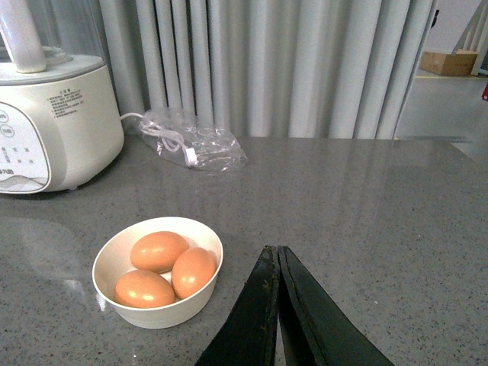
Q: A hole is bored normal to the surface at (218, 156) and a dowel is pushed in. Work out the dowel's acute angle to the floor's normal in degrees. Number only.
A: 69
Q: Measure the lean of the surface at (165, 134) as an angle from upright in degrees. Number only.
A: 49
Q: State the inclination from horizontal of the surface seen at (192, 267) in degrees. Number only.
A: 14
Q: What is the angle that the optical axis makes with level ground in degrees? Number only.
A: 30
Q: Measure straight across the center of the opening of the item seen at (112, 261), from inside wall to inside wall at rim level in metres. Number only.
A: 0.11
